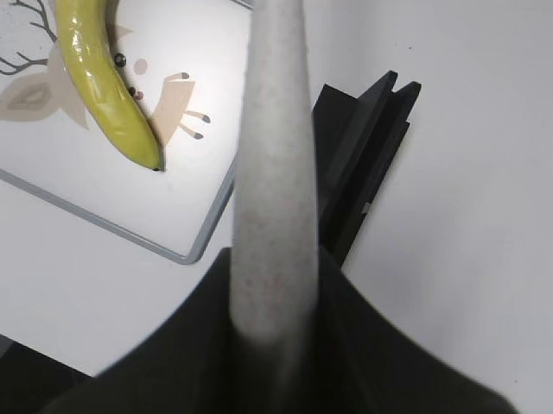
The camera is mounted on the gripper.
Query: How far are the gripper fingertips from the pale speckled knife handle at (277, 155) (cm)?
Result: approx. 5 cm
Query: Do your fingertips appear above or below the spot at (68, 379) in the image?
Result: above
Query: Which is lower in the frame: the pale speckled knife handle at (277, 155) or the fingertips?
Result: the fingertips
